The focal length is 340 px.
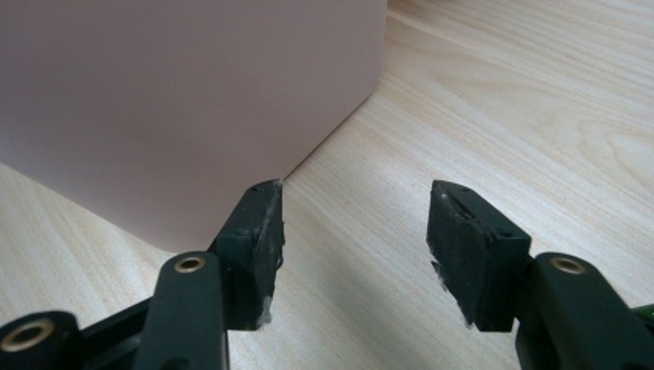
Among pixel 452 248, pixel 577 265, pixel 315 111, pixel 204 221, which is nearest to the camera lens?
pixel 577 265

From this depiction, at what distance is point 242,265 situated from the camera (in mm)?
70

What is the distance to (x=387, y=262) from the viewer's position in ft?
0.469

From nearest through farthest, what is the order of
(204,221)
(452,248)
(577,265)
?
(577,265) < (452,248) < (204,221)

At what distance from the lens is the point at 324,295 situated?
139 millimetres

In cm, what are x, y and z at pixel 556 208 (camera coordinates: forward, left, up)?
(14.7, -10.1, -1.1)

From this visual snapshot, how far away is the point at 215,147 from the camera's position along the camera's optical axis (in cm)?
9.6

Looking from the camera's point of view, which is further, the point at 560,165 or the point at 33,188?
the point at 33,188

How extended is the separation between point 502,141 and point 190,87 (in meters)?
0.148

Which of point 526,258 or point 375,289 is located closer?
point 526,258

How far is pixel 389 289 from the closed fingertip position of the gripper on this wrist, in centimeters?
4.7

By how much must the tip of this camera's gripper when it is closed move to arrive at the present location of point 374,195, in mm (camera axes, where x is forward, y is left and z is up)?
(46, -14, 2)

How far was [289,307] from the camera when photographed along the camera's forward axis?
13.8 cm

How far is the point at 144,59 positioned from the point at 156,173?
30 millimetres

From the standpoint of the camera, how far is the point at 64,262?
0.158 meters

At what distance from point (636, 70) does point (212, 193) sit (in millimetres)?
225

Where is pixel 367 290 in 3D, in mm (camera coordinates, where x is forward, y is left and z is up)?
(138, -17, -44)

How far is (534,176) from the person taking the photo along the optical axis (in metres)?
0.155

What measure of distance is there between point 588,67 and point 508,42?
44 mm

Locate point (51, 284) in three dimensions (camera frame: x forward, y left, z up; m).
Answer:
(0.154, 0.127, -0.046)

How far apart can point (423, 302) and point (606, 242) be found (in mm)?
81

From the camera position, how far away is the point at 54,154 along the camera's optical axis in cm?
7.9

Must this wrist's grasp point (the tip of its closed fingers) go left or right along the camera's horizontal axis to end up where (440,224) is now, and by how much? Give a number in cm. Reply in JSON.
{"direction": "right", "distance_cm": 2.3}

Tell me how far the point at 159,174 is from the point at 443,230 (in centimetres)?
7.7

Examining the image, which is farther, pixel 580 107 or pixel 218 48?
pixel 580 107

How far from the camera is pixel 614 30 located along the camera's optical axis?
195 mm

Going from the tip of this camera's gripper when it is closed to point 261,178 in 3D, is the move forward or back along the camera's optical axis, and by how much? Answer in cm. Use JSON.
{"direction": "forward", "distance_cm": 2.8}
